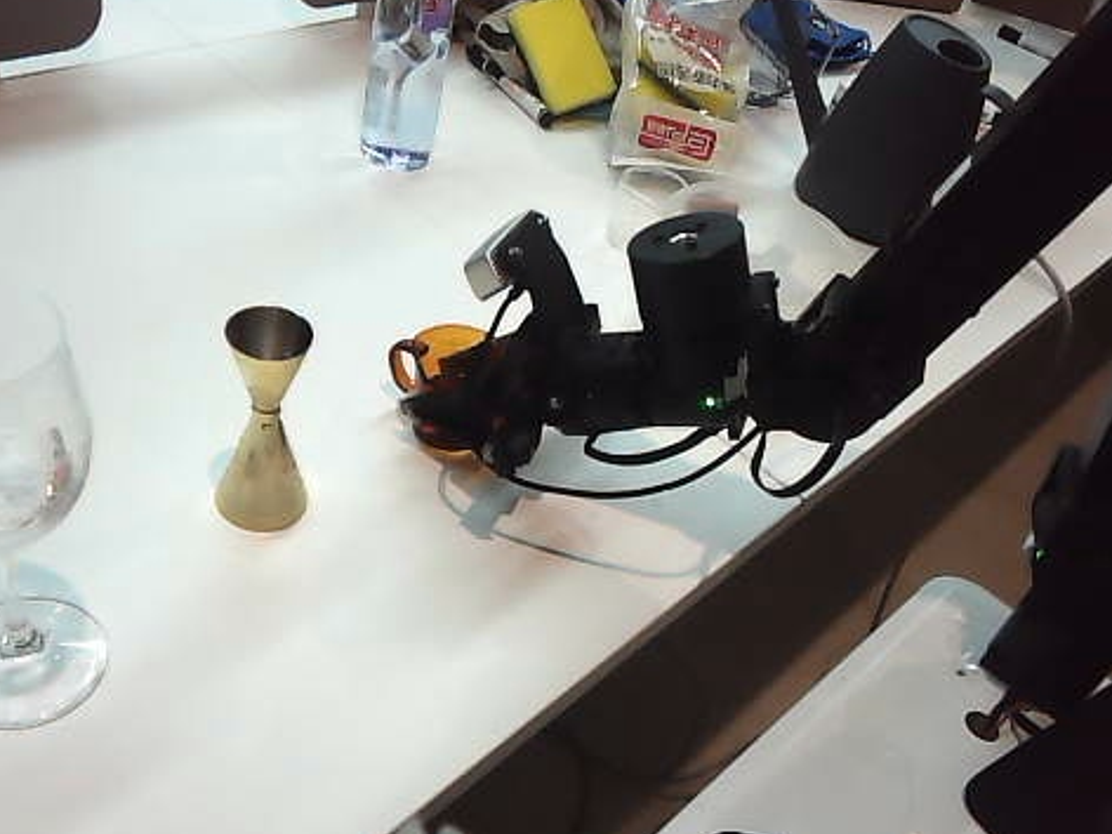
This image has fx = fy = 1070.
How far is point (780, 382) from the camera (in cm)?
56.5
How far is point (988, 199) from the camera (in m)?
0.462
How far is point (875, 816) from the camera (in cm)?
56.0
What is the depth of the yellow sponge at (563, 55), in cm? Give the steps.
True size ≈ 10.4 cm
Opposite edges: (540, 2), (585, 105)
Size in the image = √((585 − 540)² + (105 − 2)²) = 112 px
Depth = focal length × true size / size in the image = 1070 × 10.4 / 112 = 99.4 cm
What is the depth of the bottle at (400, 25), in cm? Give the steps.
True size ≈ 6.2 cm
Opposite edges: (372, 21), (449, 33)
Size in the image = √((449 − 372)² + (33 − 21)²) = 78 px
Depth = focal length × true size / size in the image = 1070 × 6.2 / 78 = 85.1 cm
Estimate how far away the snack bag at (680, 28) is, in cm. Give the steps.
True size ≈ 10.8 cm
Opposite edges: (625, 22), (745, 37)
Size in the image = √((745 − 625)² + (37 − 22)²) = 121 px
Depth = focal length × true size / size in the image = 1070 × 10.8 / 121 = 95.5 cm
